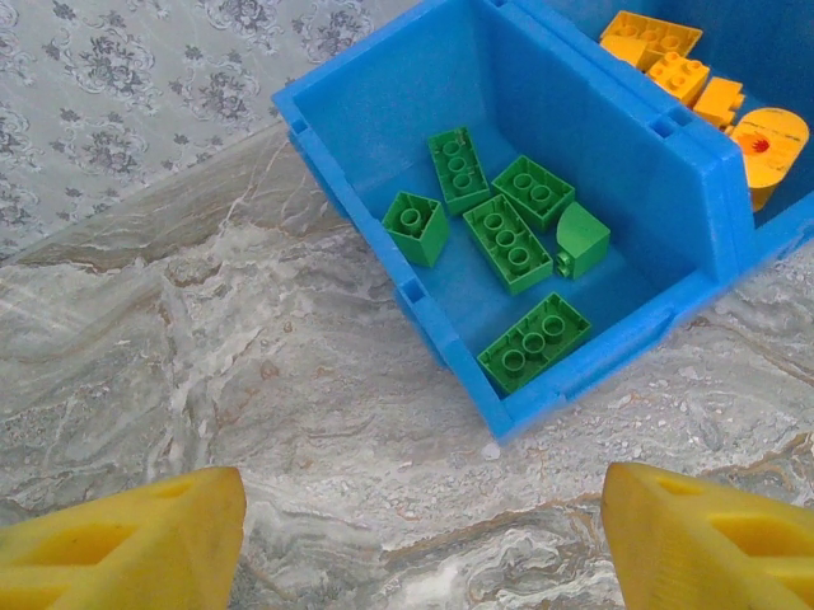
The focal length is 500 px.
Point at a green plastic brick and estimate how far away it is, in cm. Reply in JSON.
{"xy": [515, 253], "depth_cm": 32.7}
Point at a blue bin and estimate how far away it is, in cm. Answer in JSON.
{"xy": [515, 70], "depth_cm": 31.7}
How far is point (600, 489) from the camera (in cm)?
28.0
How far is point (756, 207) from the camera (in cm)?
31.3
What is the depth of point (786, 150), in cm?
29.8
